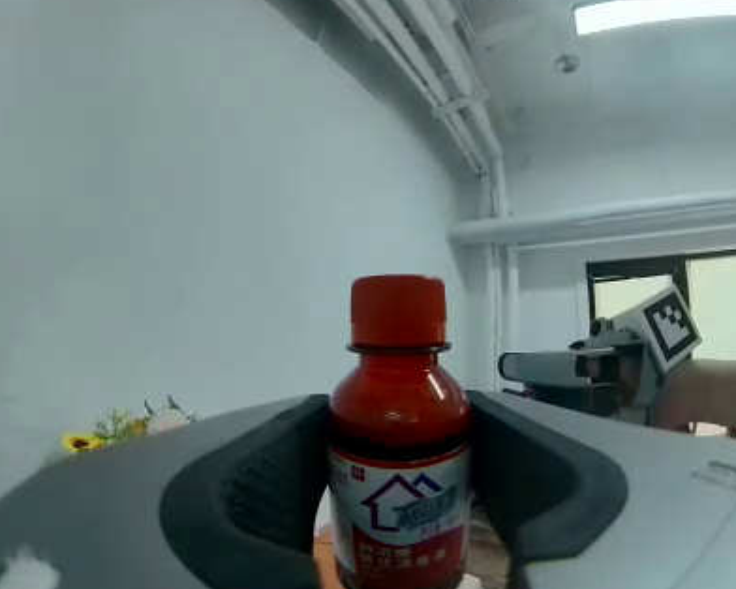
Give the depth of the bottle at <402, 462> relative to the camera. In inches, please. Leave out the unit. 3.6
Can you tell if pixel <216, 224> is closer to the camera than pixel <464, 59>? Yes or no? yes
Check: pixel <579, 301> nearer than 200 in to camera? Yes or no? yes
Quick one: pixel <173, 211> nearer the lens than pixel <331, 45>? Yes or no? yes
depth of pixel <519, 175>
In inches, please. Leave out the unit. 88.7
